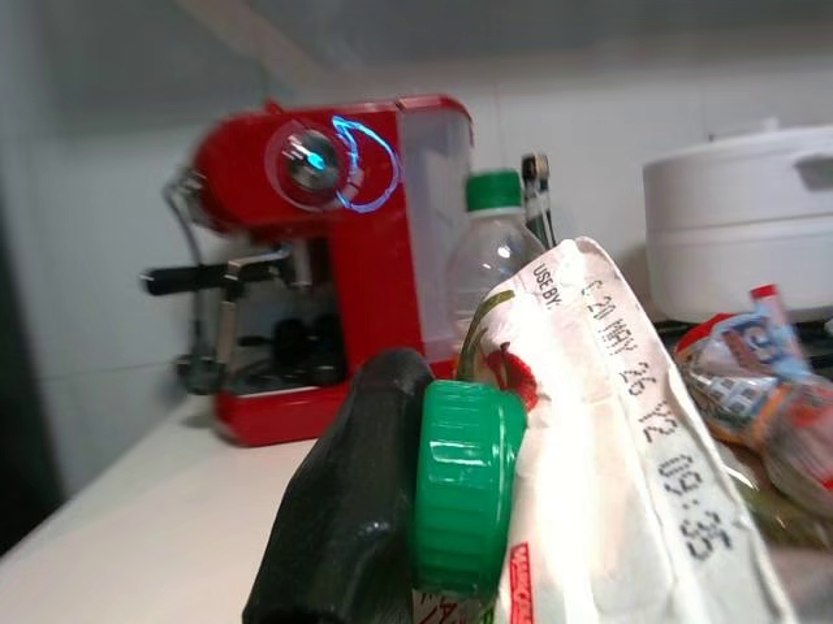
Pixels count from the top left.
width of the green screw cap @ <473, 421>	0.011 meters
